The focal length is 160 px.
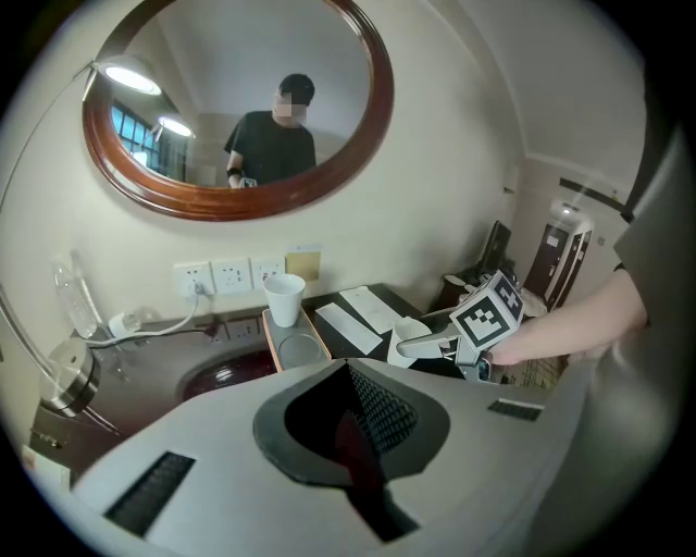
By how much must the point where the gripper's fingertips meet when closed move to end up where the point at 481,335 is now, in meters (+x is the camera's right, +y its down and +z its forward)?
(0.165, 0.023, 0.055)

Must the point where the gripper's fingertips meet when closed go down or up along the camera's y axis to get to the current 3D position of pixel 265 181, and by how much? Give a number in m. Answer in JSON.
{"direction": "up", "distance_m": 0.260}

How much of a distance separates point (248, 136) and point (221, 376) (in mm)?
484

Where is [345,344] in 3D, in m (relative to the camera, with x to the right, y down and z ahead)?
(0.003, 0.164, 0.370)

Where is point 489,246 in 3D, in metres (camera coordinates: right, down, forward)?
(1.029, -0.203, 0.925)

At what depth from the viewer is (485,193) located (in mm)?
981

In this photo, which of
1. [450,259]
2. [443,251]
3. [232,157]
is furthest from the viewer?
[450,259]

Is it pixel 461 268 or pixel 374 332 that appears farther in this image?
pixel 461 268

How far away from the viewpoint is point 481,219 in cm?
110.7

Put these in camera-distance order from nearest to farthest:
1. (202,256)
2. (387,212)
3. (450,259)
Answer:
(202,256) < (387,212) < (450,259)

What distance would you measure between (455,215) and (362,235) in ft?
2.260

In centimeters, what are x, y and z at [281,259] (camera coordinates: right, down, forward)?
(-16.8, -4.2, 41.9)

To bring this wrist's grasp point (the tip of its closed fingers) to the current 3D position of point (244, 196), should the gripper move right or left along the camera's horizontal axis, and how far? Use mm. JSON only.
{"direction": "left", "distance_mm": 219}

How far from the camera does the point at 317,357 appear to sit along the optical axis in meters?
0.284

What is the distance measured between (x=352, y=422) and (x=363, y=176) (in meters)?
0.585

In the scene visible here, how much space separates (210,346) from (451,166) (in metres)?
1.132

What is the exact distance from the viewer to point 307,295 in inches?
20.43

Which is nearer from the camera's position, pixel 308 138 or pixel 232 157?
pixel 232 157

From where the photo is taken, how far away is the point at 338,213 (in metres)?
0.459

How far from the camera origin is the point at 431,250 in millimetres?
821

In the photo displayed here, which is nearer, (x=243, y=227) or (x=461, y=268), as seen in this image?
(x=243, y=227)

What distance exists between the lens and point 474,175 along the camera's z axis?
791mm

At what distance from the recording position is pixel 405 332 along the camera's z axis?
33.2 centimetres

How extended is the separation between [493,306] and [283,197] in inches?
16.70

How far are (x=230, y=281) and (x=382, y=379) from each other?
0.424 meters

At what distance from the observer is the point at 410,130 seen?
441 millimetres

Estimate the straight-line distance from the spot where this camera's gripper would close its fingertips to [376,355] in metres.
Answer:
0.284
